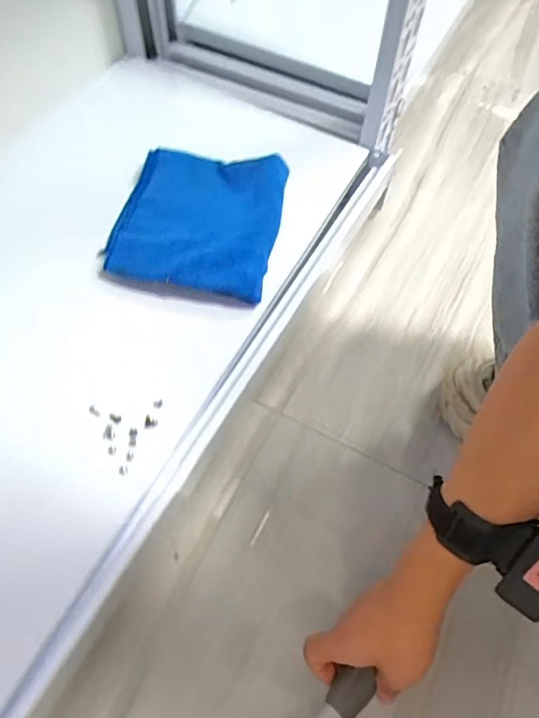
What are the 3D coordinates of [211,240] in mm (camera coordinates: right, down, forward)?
(-62, -129, 573)

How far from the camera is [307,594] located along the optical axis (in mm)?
557

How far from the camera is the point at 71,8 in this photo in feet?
2.71

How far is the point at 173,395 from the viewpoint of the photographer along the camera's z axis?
24.45 inches

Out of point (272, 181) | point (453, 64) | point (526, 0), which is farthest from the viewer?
point (526, 0)

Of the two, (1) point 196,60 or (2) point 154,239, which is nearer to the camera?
(2) point 154,239

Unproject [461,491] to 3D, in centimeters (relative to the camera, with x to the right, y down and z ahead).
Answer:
(13.2, 9.1, 36.2)

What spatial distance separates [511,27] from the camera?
3.680ft

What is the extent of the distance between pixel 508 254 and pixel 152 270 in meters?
0.34

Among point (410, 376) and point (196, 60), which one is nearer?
point (410, 376)

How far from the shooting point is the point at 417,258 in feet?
2.55

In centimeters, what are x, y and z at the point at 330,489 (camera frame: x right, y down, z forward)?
(6.9, 14.8, 60.2)

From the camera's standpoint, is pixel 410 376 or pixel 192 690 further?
pixel 410 376

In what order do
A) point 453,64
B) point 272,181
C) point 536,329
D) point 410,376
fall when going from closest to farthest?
point 536,329
point 272,181
point 410,376
point 453,64

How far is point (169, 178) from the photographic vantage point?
60.9 centimetres

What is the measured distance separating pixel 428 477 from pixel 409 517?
5.1 cm

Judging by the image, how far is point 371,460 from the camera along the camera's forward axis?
0.62 m

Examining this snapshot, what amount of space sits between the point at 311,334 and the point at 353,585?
0.31 meters

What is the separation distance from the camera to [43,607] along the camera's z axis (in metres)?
1.05

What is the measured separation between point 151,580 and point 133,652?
6.5cm

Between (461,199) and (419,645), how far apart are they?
673 millimetres

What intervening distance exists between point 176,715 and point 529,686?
0.34 meters

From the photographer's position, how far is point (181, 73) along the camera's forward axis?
81.8 cm
